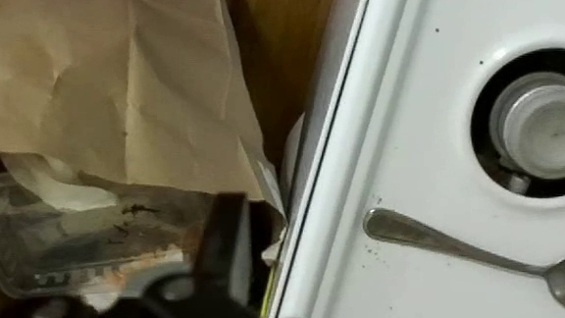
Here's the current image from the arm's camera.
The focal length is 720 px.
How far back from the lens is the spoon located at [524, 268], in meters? About 0.491 m
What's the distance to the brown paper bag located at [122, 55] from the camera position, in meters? About 0.652 m
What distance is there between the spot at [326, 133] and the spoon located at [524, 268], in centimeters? About 16.6 cm
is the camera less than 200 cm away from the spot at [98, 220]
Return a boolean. True
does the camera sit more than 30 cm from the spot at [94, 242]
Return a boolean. True
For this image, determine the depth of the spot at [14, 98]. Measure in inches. About 22.1 in
